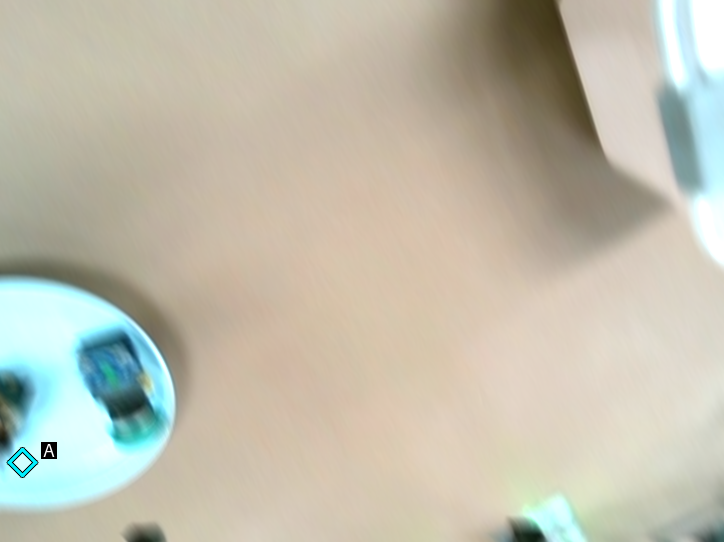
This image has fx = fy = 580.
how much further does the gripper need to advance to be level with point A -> Around 10.6 inches
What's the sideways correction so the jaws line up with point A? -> Left by 10.3 inches
